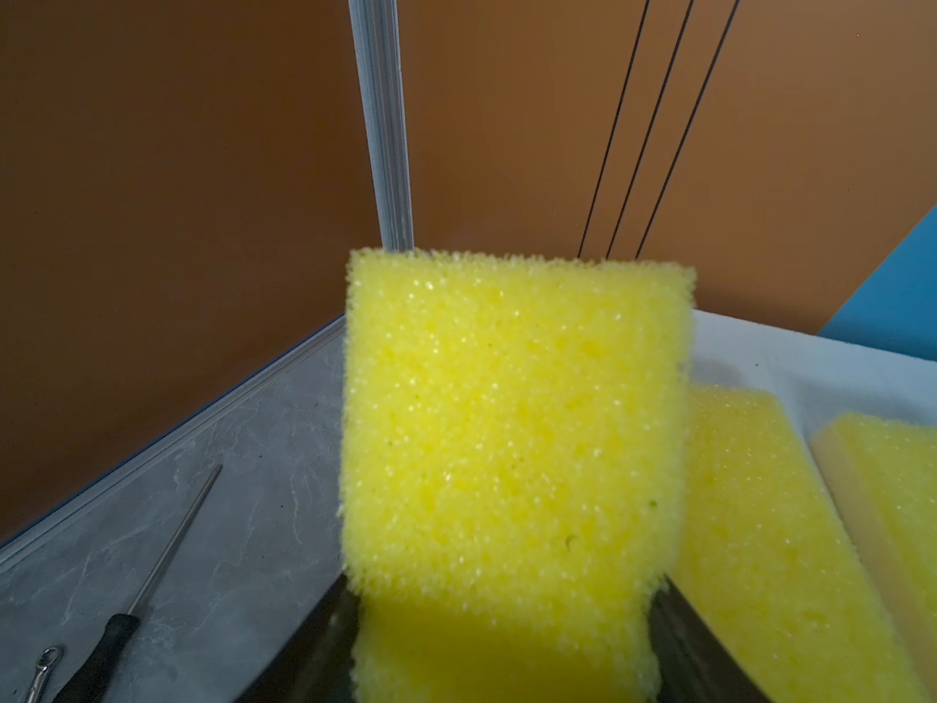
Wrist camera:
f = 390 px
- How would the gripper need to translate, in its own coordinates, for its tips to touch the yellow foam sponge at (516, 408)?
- 0.0 centimeters right / 4.8 centimeters up / 0.6 centimeters back.
